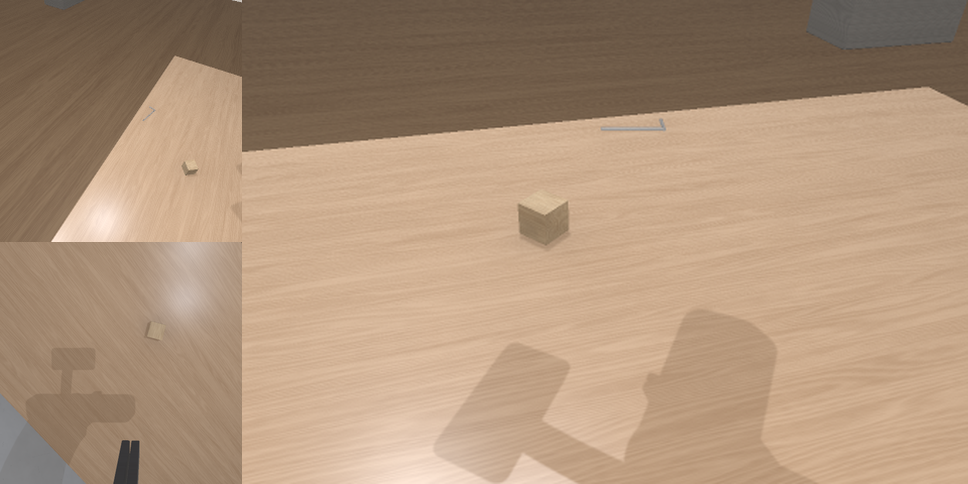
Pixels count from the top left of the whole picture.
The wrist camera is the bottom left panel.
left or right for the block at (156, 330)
It's right for the block at (156, 330).
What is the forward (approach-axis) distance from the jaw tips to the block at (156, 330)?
Close to 29.7 cm.
